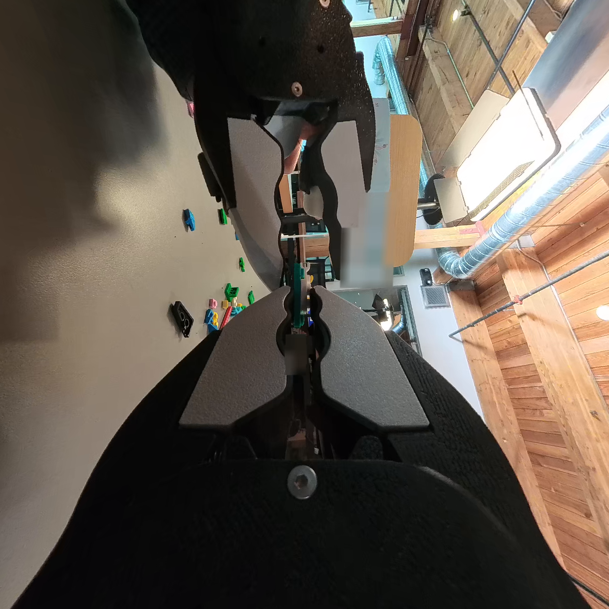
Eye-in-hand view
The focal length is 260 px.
Operator: Which one is closer to the lens, the point at 233,551 or the desk at pixel 99,296, in this image?
a: the point at 233,551 b: the desk at pixel 99,296
Robot: a: the point at 233,551
Operator: Which one is closer to the lens, the point at 114,338 or the point at 597,340, in this image?
a: the point at 114,338 b: the point at 597,340
Robot: a: the point at 114,338
Operator: Which one is closer to the lens, the point at 587,249 or the point at 187,17, in this image?
a: the point at 587,249 b: the point at 187,17
Robot: b: the point at 187,17
Operator: Which one is closer to the lens, the point at 246,140 or the point at 160,391, in this image?
a: the point at 246,140 b: the point at 160,391
Robot: b: the point at 160,391
